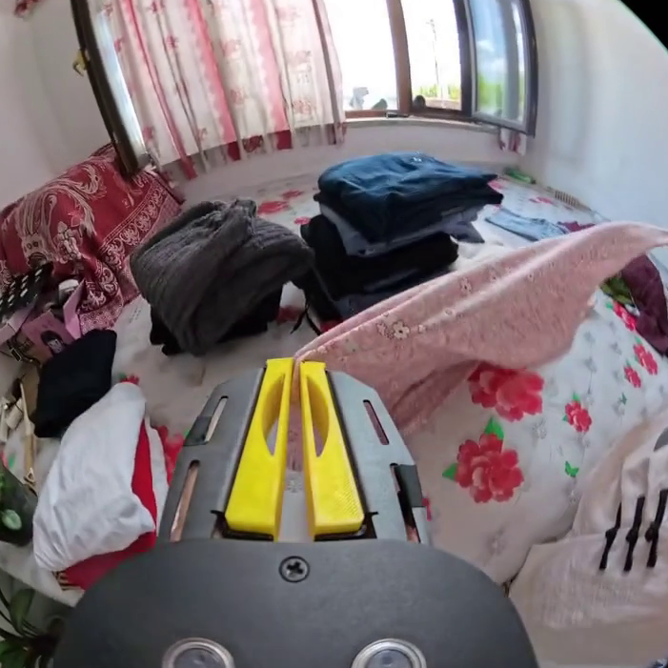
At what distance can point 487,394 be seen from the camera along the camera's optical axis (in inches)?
22.35

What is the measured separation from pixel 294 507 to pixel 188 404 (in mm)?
379

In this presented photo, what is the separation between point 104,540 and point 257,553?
1.497 ft

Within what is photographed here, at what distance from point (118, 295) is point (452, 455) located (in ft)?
4.46

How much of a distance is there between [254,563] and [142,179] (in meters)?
1.99

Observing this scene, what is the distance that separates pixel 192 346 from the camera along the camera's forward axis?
55.7cm

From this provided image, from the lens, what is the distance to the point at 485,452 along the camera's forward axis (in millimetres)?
480

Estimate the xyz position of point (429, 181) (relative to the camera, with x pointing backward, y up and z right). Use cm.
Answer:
(-53.1, 33.7, 21.6)

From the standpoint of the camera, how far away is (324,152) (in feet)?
5.88

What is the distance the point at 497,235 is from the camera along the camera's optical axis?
3.733 ft

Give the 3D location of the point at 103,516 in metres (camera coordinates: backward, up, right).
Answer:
(-0.246, -0.274, -0.347)

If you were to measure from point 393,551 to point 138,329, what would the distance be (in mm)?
1095

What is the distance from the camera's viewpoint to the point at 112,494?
0.28 m

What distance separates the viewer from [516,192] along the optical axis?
5.623ft

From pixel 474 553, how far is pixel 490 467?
175 mm

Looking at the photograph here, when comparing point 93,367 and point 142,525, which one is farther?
point 93,367

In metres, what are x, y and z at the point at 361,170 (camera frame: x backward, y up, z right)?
(-0.625, 0.420, 0.079)

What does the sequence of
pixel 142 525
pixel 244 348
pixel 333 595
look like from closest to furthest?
pixel 333 595, pixel 142 525, pixel 244 348

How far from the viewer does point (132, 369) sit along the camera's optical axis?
702 millimetres

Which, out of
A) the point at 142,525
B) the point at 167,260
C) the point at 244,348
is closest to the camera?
the point at 142,525

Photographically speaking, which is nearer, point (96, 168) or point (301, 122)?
point (96, 168)

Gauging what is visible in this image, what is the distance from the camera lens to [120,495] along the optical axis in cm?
28.1

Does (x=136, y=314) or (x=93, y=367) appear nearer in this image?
(x=93, y=367)
